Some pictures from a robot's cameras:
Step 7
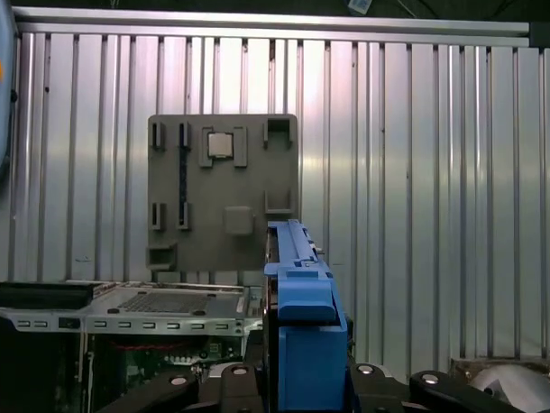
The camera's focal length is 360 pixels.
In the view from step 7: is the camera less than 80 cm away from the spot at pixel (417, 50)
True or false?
True.

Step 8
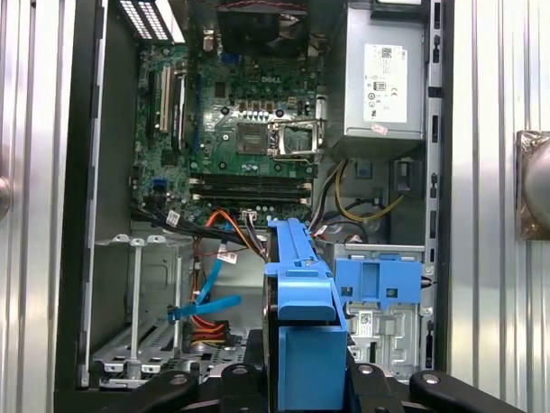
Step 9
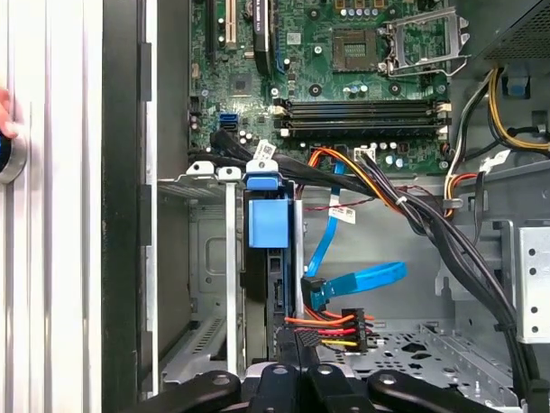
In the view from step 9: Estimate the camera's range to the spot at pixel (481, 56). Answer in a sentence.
The camera is 30.3 cm from the spot at pixel (481, 56).

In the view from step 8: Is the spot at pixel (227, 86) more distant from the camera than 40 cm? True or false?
True.

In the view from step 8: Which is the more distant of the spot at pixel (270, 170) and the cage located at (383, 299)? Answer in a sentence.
The farther one is the spot at pixel (270, 170).

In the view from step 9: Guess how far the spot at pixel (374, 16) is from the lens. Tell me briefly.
Maybe 34.3 cm.

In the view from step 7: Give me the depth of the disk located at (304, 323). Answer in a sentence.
That's 11.0 cm.

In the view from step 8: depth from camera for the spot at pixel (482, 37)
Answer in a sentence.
It's roughly 52.7 cm from the lens.

